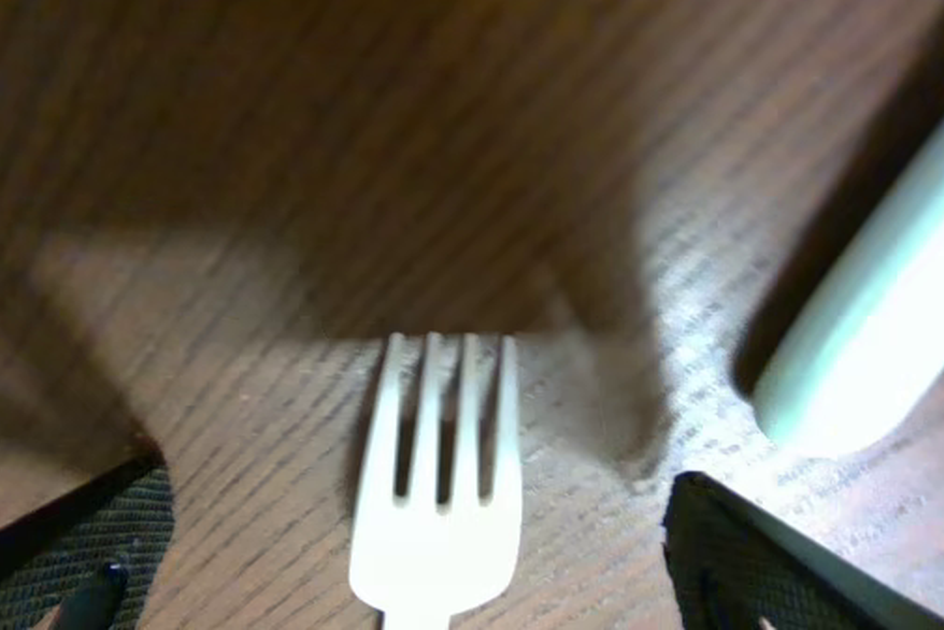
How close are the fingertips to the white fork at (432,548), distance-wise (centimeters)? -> roughly 0.6 cm
